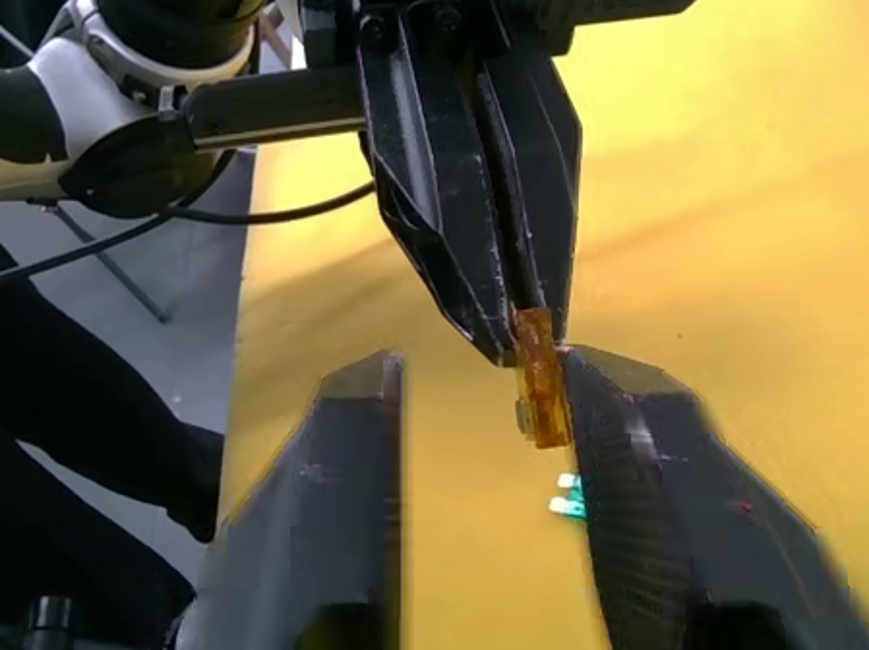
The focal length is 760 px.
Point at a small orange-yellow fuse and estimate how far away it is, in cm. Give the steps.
Location: (537, 378)
Edge pixels: (528, 308), (547, 448)
Span in pixels = √((547 − 528)² + (448 − 308)²) = 141 px
Physical span ≈ 2.0 cm
Distance from the camera = focal length × physical span ÷ span in pixels = 760 × 2.0 ÷ 141 = 10.8 cm
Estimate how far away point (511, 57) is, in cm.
14.2
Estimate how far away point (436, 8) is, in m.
0.14
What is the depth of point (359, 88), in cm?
15.7
